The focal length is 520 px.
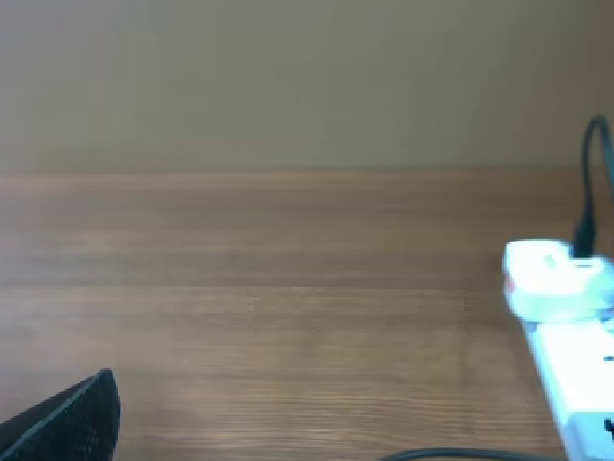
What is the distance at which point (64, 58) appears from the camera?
0.597 metres

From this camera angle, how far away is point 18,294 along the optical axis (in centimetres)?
45.4

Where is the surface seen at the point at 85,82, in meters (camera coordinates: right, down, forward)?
(-0.247, -0.168, 0.609)

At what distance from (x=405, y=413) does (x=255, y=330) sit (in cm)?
12.9

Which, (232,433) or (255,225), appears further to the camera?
(255,225)

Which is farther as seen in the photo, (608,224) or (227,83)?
(227,83)

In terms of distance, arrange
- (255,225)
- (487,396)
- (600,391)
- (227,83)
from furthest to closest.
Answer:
(227,83)
(255,225)
(487,396)
(600,391)

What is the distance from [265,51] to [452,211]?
10.48 inches

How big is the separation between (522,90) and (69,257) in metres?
0.498

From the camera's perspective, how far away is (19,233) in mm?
547

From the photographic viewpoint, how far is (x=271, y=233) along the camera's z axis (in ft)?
1.673

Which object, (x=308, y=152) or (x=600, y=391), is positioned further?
(x=308, y=152)

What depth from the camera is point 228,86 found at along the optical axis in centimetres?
59.3

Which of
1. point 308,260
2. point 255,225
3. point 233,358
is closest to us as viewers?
point 233,358

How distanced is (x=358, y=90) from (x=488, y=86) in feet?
0.486

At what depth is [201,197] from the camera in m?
0.592

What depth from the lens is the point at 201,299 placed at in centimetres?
42.6

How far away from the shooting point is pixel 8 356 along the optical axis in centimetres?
38.8

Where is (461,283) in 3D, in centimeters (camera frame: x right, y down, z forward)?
(12.8, 4.3, 41.6)

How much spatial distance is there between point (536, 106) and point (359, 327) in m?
0.362

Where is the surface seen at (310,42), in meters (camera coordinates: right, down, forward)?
(0.005, -0.204, 0.558)

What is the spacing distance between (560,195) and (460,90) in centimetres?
16.2

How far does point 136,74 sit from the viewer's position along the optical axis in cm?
59.7
